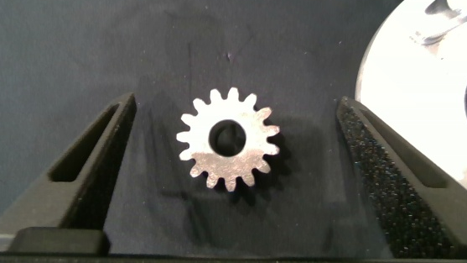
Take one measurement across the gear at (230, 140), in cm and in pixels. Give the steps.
Actual span ≈ 3.8 cm
Opposite edges: (197, 115), (269, 170)
Span in the image = √((269 - 197)² + (170 - 115)²) = 91 px
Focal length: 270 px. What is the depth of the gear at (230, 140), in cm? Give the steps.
Depth = focal length · actual span / span in the image = 270 · 3.8 / 91 = 11.3 cm
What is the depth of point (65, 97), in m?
0.146
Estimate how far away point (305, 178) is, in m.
0.129
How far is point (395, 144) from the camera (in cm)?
9.1
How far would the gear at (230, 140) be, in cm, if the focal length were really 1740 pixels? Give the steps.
Depth = focal length · actual span / span in the image = 1740 · 3.8 / 91 = 72.7 cm
